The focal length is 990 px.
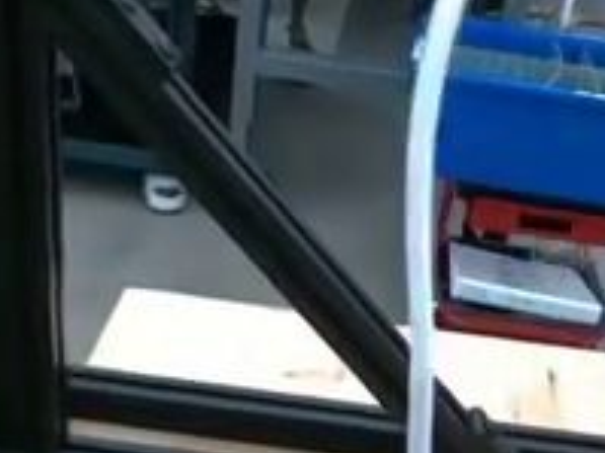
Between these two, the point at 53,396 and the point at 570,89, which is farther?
the point at 570,89

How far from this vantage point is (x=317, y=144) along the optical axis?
2751 mm

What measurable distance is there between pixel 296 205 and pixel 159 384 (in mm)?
1916

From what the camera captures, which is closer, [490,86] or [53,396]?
[53,396]

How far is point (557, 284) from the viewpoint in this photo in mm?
1967

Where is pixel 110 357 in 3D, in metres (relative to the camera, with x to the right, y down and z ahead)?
(-0.104, 0.072, 0.532)

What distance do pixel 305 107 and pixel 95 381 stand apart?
2537 mm

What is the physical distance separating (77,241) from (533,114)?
101.0 cm

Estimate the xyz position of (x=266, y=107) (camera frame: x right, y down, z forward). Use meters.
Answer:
(-0.106, -0.338, 2.950)

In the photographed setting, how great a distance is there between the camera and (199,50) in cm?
248.4

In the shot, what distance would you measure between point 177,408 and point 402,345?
0.131 metres

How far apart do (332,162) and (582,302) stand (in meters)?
0.919

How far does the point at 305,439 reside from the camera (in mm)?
465

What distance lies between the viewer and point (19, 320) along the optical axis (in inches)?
15.54

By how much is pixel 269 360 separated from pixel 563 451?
0.170 m

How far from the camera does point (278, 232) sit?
37.1 cm

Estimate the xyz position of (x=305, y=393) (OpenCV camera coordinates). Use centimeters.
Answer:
(0.2, 8.3, 48.4)

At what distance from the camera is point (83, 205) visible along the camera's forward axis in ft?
7.591

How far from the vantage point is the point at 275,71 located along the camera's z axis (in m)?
2.312

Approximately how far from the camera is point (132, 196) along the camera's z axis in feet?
7.826
